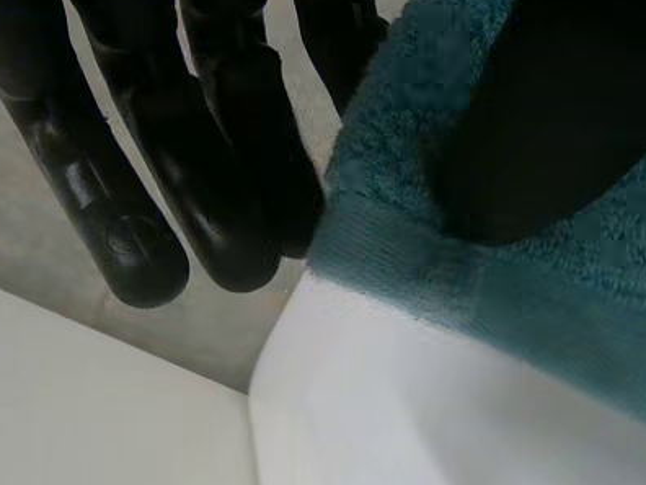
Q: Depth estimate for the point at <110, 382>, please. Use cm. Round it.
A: 45 cm.
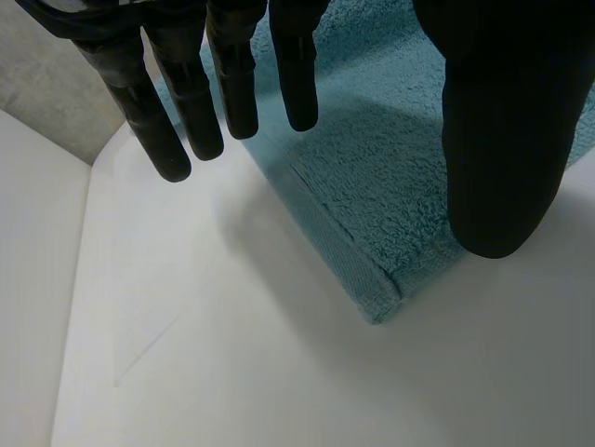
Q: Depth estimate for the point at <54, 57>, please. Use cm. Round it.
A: 55 cm.
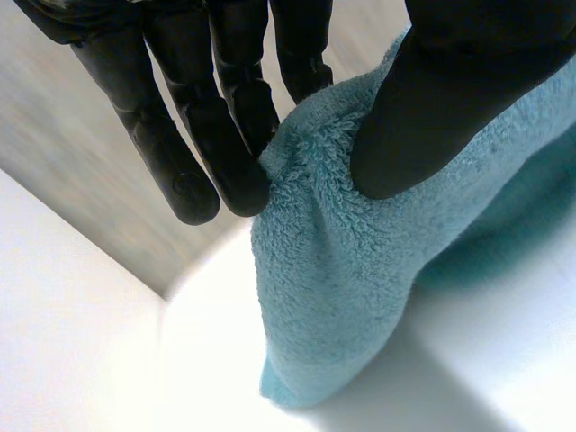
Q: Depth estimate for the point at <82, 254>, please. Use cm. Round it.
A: 58 cm.
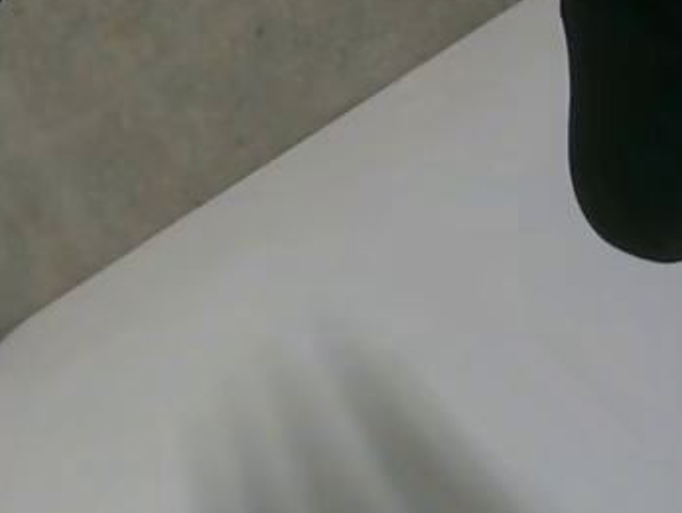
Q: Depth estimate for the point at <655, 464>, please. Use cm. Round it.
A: 25 cm.
